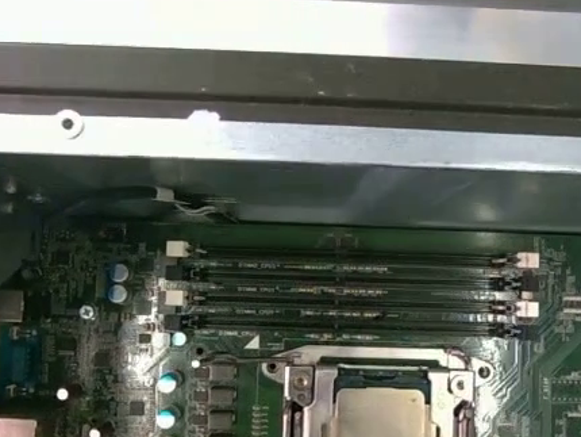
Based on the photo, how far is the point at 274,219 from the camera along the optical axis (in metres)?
0.23

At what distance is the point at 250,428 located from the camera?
0.747 feet

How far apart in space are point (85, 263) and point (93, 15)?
0.13 m

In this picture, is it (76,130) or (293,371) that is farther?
(293,371)

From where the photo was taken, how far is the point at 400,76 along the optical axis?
93mm

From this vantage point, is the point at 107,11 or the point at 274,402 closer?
the point at 274,402

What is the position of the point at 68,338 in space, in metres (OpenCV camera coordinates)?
(-0.097, 0.053, 0.232)

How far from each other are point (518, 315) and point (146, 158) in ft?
0.60

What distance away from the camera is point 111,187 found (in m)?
0.18

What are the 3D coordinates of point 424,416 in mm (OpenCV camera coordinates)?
(58, 84, 222)

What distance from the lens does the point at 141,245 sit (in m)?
0.24

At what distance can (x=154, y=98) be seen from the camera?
9.3 centimetres

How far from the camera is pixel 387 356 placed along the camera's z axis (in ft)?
0.76

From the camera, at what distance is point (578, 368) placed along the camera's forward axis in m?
0.23

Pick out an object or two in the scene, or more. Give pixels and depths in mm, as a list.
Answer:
- cpu cover (460, 433): 223 mm

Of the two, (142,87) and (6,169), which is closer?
(142,87)

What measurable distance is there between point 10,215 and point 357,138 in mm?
136

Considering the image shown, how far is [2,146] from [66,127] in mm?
11
